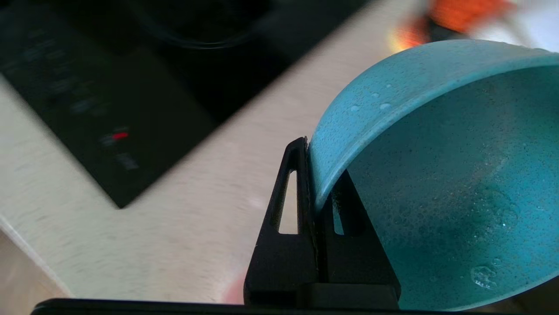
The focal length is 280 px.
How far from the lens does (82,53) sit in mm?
316

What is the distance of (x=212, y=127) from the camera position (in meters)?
0.337

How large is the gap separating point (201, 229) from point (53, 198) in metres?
0.166

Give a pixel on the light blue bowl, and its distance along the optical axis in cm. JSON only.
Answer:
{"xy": [437, 166], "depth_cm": 17.2}

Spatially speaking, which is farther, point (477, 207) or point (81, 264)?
point (81, 264)

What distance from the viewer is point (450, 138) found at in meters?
0.163

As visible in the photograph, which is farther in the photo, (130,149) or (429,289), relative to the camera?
(130,149)

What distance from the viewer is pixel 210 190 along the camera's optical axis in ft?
1.102

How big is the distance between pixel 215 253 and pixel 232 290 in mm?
48

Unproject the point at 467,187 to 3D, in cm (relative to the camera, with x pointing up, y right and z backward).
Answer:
(-1.6, 11.4, -17.2)

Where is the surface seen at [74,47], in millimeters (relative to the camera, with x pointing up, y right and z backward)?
(127, -230, -315)

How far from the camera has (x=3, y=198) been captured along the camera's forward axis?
305 millimetres

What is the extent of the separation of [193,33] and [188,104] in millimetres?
85

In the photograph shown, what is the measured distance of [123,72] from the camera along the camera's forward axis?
0.322 meters

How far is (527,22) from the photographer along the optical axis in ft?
1.130

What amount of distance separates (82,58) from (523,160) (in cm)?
40.8

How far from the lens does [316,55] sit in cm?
35.6
